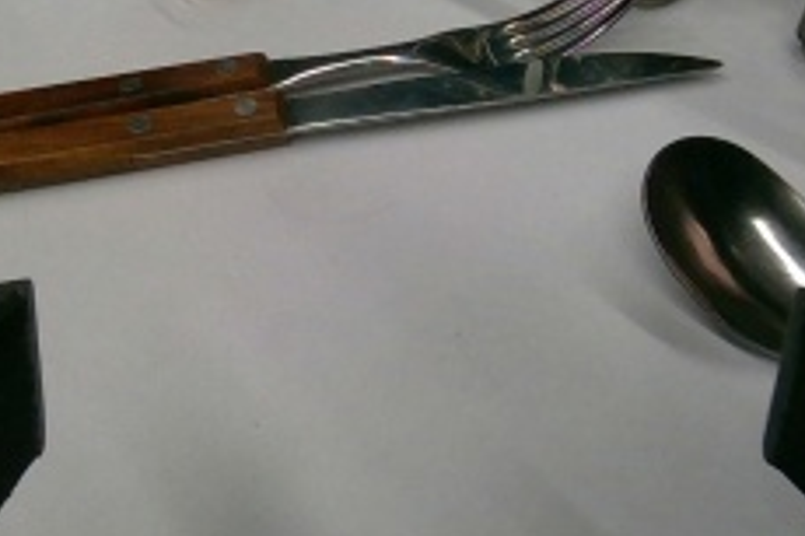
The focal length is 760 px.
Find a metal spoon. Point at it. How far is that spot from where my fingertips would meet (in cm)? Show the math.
Where the fingertips would meet: pixel (384, 293), depth ≈ 11.2 cm
Metal spoon: pixel (750, 239), depth ≈ 13.7 cm
Forward = object depth - fingertip depth = 13.7 - 11.2 = 2.5 cm
Right of the fingertips ≈ 6.8 cm
Down from the fingertips ≈ -0.8 cm
Straight-line distance = √(forward² + right² + down²) = √(2.5² + 6.8² + (-0.8)²) = 7.3 cm
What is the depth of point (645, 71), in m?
0.186
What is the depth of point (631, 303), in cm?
14.8
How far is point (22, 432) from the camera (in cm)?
8.0
